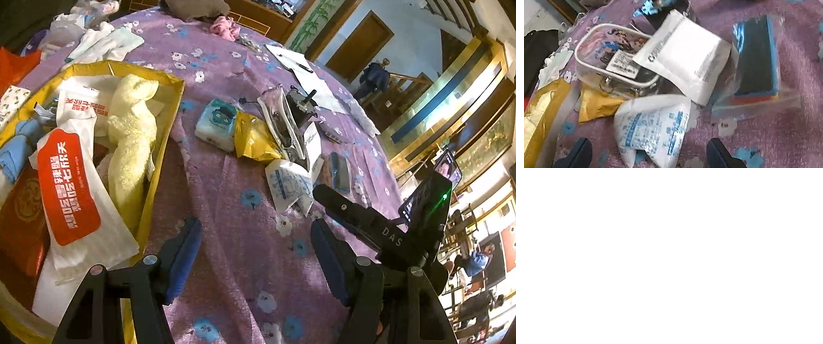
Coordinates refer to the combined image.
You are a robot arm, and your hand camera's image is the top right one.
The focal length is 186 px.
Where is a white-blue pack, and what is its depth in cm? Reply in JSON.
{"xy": [651, 127], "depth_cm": 13.4}
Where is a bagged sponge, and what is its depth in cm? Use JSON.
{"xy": [756, 61], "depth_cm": 11.2}
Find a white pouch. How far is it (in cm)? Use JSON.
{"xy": [684, 58], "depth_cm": 16.0}
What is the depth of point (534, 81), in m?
1.164
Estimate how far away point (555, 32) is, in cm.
137.8
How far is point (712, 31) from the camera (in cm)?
19.0
